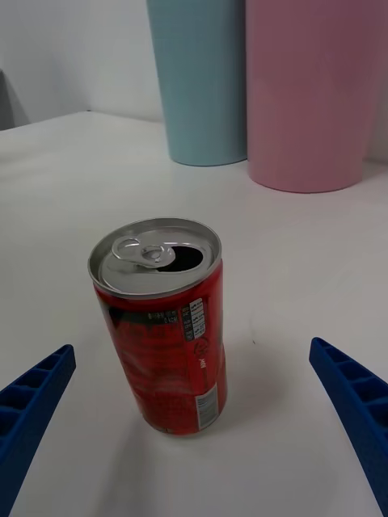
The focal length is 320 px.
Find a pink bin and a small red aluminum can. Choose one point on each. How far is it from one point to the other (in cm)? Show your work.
Pink bin: pixel (316, 88), depth ≈ 31.6 cm
Small red aluminum can: pixel (166, 333), depth ≈ 11.4 cm
Difference in the image plane ≈ 24.1 cm
Depth difference = 31.6 - 11.4 = 20.2 cm
Straight-line distance = √(difference in the image plane² + depth difference²) = √(24.1² + 20.2²) = 31.4 cm
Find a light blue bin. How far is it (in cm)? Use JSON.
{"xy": [200, 76], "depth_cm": 41.1}
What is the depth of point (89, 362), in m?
0.210
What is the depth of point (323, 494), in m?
0.139
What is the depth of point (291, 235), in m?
0.310
